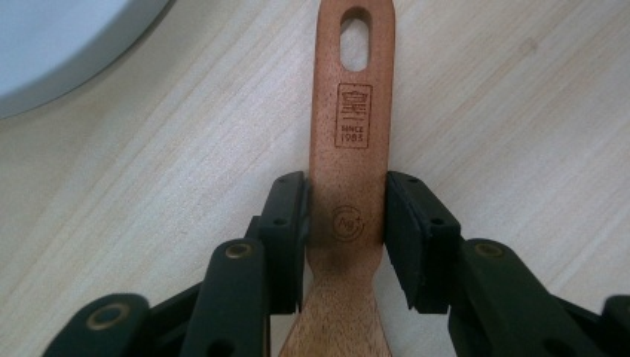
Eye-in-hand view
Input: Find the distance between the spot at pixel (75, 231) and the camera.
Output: ~112 millimetres.
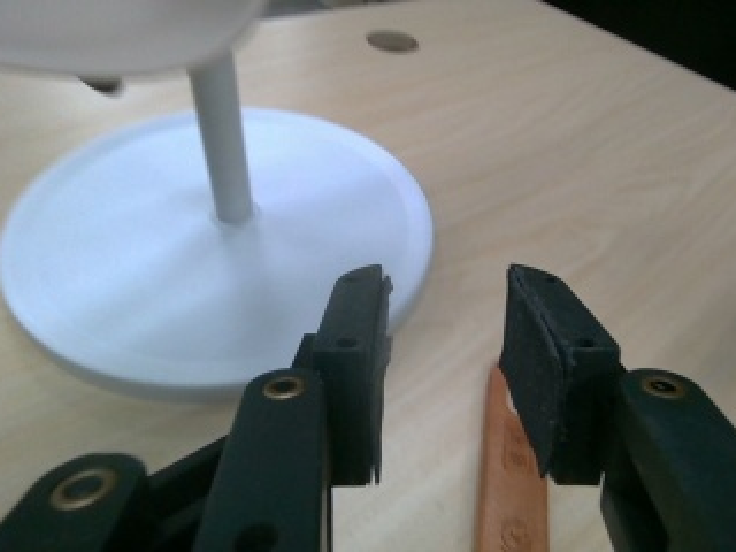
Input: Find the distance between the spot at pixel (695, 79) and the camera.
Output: ~475 millimetres.
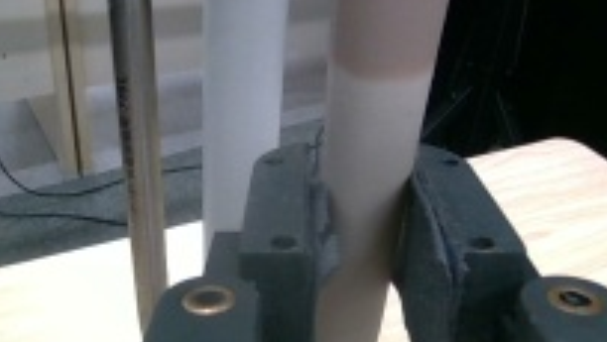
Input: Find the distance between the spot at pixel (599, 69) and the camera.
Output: ~1385 millimetres.
